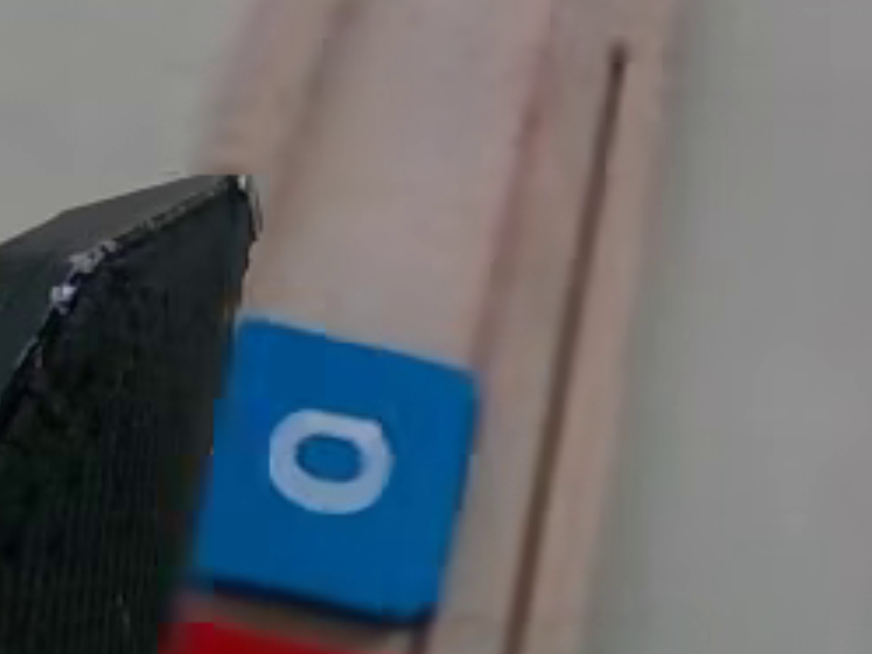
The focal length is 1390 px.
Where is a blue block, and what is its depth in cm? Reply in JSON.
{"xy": [344, 442], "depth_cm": 16.1}
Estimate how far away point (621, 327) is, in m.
0.183
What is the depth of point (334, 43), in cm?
19.2
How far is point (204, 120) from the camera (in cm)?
18.1
